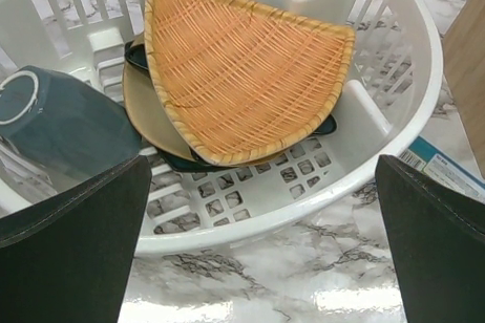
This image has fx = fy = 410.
Quick check: fingertips to the grey-blue cup, along the approach axis, how far? Roughly is fine. Tell me briefly.
Answer:
Looks like 119 mm.
Tell me the sideways offset of the grey-blue cup relative to the end effector. Roughly is fine. Answer in a sentence.
Answer:
My estimate is 164 mm to the left.
Which is closer to the end-of-arm tool, the orange woven wedge or the white slotted plastic basket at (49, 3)? Tell me briefly.
Answer:
the orange woven wedge
